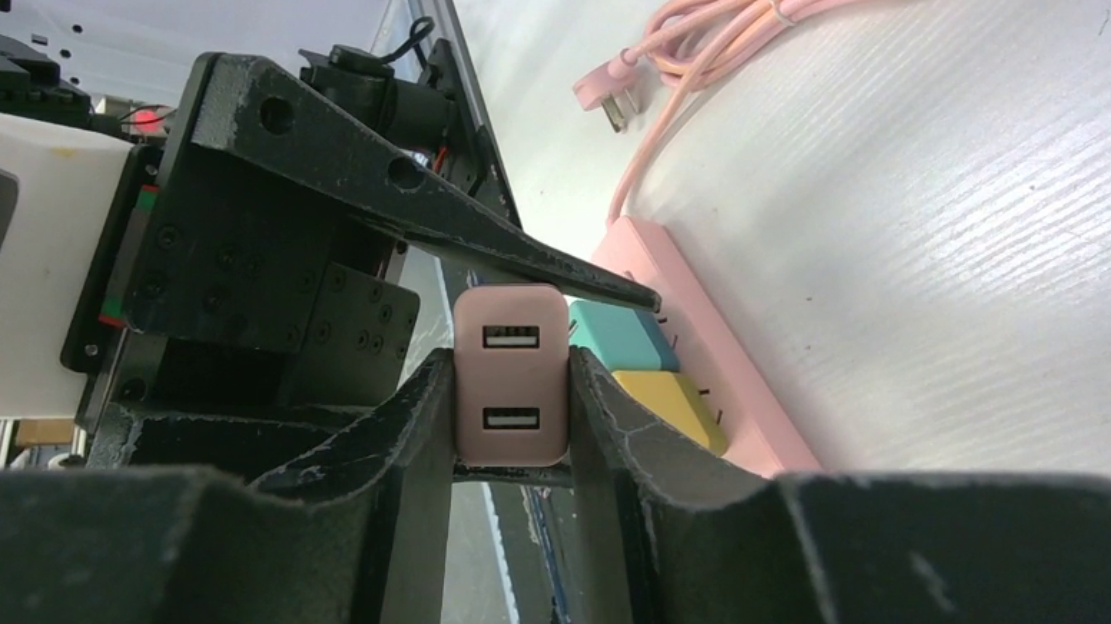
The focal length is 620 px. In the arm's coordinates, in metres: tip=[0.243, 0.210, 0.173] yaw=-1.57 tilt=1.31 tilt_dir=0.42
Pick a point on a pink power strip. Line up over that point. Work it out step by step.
Pink power strip: at (636, 254)
Going straight down, the gripper lands at: (875, 375)
Offset right in the picture ≈ -0.101 m
Offset up in the picture ≈ 0.066 m
Picture right, in the arm's axes = (cos(yaw), sin(yaw)) = (cos(-1.57), sin(-1.57)) = (0.001, -1.000)
Picture up, in the arm's axes = (-sin(yaw), cos(yaw)) = (1.000, 0.001)
Move = offset right * picture right + offset up * picture up = -0.101 * (0.001, -1.000) + 0.066 * (1.000, 0.001) = (0.066, 0.101) m
New position = tip + move = (0.243, 0.210) + (0.066, 0.101) = (0.309, 0.311) m
Length of the move = sqrt(0.066^2 + 0.101^2) = 0.121 m
Already lined up (within 0.02 m)? 0.121 >= 0.02, so no
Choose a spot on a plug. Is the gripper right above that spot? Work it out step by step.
Plug: at (603, 89)
Going straight down, the gripper lands at: (875, 375)
Offset right in the picture ≈ -0.123 m
Offset up in the picture ≈ 0.169 m
Picture right, in the arm's axes = (cos(yaw), sin(yaw)) = (cos(-1.57), sin(-1.57)) = (0.001, -1.000)
Picture up, in the arm's axes = (-sin(yaw), cos(yaw)) = (1.000, 0.001)
Move = offset right * picture right + offset up * picture up = -0.123 * (0.001, -1.000) + 0.169 * (1.000, 0.001) = (0.169, 0.123) m
New position = tip + move = (0.243, 0.210) + (0.169, 0.123) = (0.412, 0.333) m
Length of the move = sqrt(0.169^2 + 0.123^2) = 0.209 m
Lined up (within 0.02 m)? 0.209 >= 0.02, so no
